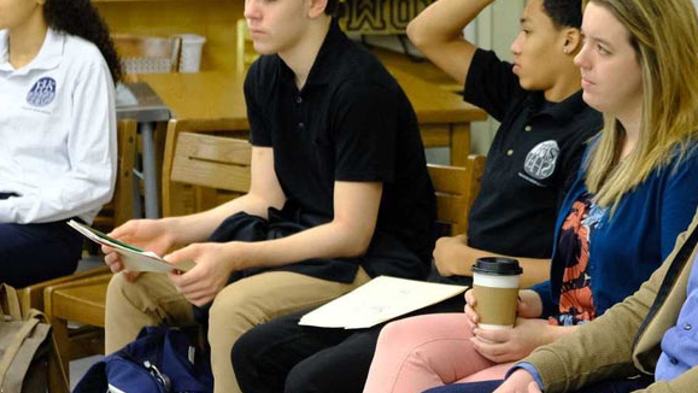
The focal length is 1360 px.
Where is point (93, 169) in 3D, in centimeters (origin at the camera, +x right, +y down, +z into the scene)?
(-58, -6, 314)

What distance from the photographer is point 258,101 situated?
287cm

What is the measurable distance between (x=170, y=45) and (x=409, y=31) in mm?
3121

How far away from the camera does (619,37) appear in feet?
7.09

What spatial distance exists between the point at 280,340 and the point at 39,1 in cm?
126

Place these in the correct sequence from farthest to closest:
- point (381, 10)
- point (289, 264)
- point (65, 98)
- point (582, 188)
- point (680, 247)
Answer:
point (381, 10) → point (65, 98) → point (289, 264) → point (582, 188) → point (680, 247)

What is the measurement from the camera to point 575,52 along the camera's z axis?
8.18 feet

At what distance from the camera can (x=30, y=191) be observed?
317 cm

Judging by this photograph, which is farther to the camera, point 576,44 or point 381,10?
point 381,10

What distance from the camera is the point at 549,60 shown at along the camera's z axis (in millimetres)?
2498

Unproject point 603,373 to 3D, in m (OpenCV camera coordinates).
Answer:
(0.37, 0.26, 1.98)

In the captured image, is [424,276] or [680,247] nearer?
[680,247]

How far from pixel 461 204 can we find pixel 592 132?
1.52 feet

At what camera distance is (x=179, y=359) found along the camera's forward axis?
2.70 metres

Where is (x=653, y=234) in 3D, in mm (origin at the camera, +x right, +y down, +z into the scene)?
(476, 59, 2114)

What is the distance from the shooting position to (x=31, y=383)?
2.99 metres

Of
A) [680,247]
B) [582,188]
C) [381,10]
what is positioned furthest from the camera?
[381,10]

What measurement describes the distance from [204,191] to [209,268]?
1048mm

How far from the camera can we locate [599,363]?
1.97 metres

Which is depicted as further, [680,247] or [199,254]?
[199,254]

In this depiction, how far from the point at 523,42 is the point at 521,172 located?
0.24 meters

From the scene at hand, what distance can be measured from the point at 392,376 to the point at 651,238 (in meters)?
0.46

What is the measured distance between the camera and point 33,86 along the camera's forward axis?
3.22 metres
